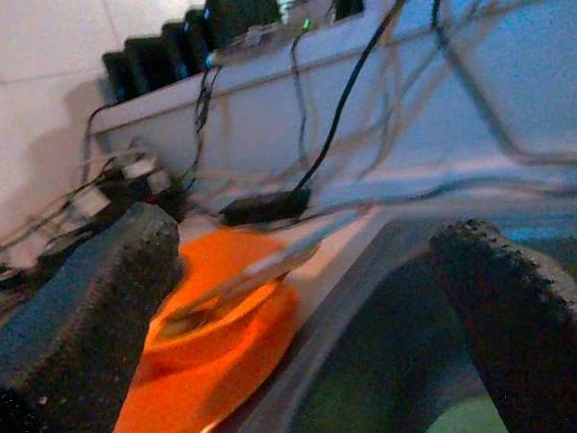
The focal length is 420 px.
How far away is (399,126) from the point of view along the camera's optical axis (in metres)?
0.505

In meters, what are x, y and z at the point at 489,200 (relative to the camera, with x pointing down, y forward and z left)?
(-0.018, 0.466, -0.224)

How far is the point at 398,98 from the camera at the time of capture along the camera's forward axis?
48.6cm

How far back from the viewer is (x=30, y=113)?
740 mm

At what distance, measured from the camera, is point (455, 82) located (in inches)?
17.61

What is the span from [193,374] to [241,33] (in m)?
0.530

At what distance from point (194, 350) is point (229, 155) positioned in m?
0.432

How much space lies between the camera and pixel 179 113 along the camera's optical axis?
0.691m

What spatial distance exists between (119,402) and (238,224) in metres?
0.554

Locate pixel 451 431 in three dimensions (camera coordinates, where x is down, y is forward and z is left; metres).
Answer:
(0.200, 0.394, -0.151)

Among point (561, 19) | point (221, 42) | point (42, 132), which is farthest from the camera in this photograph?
point (42, 132)

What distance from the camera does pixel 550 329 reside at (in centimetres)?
6.6

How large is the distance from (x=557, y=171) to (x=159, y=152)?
627 millimetres

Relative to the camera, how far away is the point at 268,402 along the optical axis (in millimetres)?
278

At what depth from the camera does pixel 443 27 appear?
420mm

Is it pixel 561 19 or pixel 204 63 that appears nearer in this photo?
pixel 561 19

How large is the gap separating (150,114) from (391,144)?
433 mm

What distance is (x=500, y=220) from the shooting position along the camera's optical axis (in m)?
0.425

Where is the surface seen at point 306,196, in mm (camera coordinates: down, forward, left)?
(-29, 591, -25)

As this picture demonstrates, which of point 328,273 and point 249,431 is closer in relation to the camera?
point 249,431

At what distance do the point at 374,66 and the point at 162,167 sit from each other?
42.1cm

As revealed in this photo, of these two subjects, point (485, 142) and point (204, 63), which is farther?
point (204, 63)

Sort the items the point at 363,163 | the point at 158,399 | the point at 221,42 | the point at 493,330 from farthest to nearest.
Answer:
the point at 221,42 > the point at 363,163 > the point at 158,399 > the point at 493,330
